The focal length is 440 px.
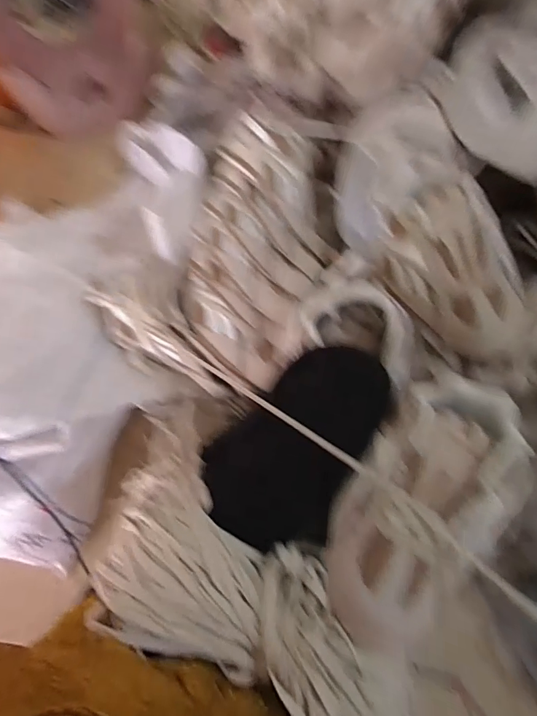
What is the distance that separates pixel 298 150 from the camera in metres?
0.659

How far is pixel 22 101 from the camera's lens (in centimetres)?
85.7

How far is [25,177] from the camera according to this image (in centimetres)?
88.8

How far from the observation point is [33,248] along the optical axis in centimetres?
67.8

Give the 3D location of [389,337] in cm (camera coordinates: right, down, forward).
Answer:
(14.9, -2.5, 54.4)

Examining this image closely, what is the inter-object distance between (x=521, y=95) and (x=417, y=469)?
20.71 inches

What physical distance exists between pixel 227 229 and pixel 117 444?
0.408 meters

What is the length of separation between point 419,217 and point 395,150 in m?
0.245

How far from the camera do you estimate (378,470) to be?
41.7cm

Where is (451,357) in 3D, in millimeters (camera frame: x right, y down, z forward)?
(261, -1, 631)

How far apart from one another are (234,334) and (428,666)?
2.196 feet

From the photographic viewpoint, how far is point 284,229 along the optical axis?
2.179ft

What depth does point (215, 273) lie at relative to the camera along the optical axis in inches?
26.08

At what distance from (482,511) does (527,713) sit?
579 mm

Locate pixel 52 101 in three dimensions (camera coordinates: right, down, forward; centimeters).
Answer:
(-43.0, -51.1, 88.7)

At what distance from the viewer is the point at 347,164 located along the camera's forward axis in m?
0.730

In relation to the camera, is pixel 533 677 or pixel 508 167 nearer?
pixel 508 167

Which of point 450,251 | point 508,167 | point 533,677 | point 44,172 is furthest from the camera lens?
point 44,172

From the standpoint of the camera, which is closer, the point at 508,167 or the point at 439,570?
the point at 439,570

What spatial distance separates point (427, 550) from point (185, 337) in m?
0.431

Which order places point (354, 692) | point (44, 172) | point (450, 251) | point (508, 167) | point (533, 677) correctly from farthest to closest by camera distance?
point (44, 172), point (533, 677), point (508, 167), point (450, 251), point (354, 692)

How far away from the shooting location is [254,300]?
2.126ft

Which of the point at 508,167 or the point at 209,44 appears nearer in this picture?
the point at 508,167
